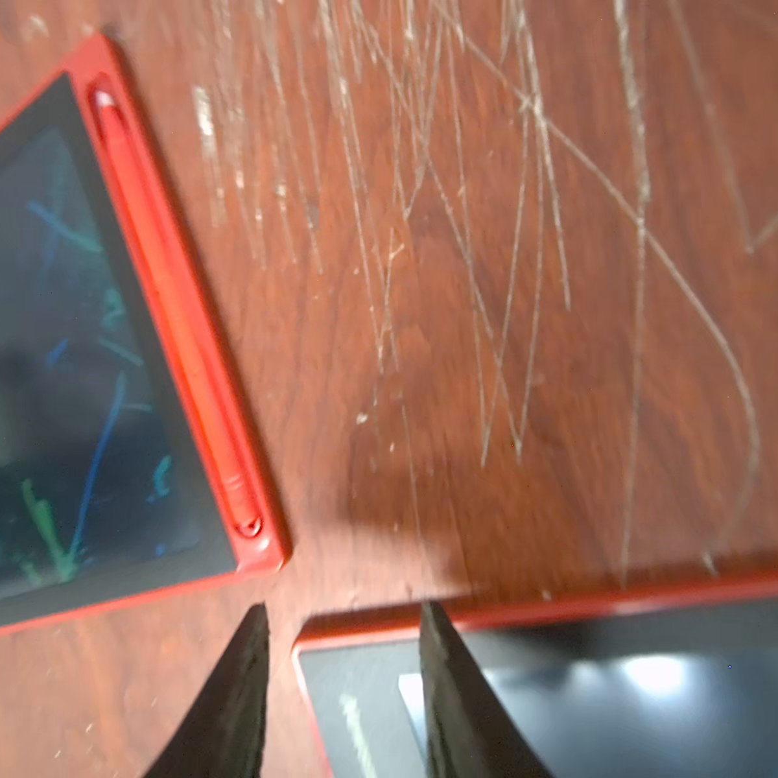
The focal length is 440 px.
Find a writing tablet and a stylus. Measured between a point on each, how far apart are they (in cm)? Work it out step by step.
Writing tablet: pixel (8, 377), depth: about 14.2 cm
Stylus: pixel (124, 163), depth: about 11.6 cm
Difference across the image: about 7.3 cm
Depth difference = 14.2 - 11.6 = 2.6 cm
Straight-line distance = sqrt(difference across the image^2 + depth difference^2) = sqrt(7.3^2 + 2.6^2) = 7.7 cm
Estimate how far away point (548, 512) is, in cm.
9.3
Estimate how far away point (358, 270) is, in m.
0.100
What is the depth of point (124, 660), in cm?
14.2
